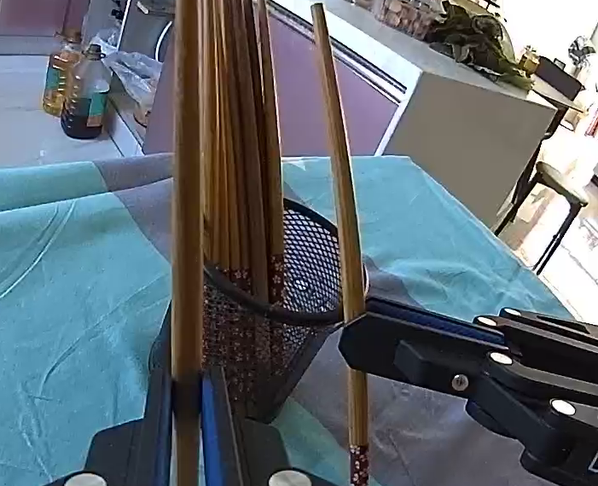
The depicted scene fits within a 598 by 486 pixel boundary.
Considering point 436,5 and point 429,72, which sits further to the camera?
point 436,5

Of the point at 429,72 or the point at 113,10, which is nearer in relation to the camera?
the point at 429,72

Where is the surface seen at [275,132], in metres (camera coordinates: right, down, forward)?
(-0.011, -0.053, 0.250)

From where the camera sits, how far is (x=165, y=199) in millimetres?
384

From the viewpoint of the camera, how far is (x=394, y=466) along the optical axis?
0.279 meters

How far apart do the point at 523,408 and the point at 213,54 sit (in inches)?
7.80

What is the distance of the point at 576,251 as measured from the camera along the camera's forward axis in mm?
3614

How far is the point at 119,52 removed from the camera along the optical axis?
1692 millimetres

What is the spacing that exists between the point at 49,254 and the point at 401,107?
663 millimetres

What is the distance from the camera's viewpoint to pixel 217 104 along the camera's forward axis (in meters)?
0.237

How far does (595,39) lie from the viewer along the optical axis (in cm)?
409.7

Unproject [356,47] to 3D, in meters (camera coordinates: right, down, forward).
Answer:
(0.111, -0.340, 0.879)

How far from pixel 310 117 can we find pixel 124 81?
94.1 cm

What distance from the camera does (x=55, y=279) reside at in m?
0.282

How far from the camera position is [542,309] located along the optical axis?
0.493m

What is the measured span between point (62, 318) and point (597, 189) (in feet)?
16.378

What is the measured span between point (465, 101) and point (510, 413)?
34.05 inches

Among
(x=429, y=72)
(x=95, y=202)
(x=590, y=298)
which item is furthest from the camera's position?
(x=590, y=298)

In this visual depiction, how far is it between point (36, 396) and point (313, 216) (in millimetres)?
164

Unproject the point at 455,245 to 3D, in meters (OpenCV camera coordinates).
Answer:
(0.160, 0.002, 0.519)

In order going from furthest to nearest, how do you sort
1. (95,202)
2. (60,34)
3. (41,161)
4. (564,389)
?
1. (60,34)
2. (41,161)
3. (95,202)
4. (564,389)

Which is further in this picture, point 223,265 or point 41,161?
point 41,161

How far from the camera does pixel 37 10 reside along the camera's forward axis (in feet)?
6.705
